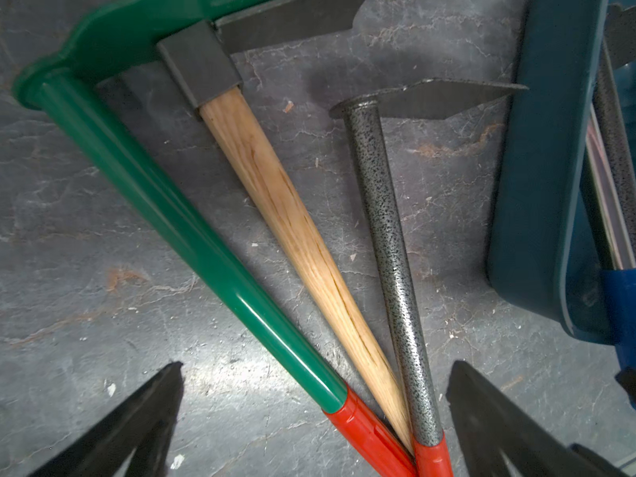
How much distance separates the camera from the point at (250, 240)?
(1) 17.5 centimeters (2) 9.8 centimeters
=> (1) 17.5 centimeters
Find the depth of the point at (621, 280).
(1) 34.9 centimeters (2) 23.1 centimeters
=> (2) 23.1 centimeters
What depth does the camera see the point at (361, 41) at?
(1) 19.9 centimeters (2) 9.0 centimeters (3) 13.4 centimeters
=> (1) 19.9 centimeters
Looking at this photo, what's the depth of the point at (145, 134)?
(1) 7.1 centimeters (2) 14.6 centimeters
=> (2) 14.6 centimeters
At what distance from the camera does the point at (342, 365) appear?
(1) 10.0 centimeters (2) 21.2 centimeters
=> (2) 21.2 centimeters
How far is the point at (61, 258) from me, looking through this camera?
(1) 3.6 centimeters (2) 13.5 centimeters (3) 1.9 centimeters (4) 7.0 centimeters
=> (2) 13.5 centimeters
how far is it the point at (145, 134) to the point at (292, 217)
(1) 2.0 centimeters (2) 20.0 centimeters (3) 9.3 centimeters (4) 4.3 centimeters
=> (3) 9.3 centimeters
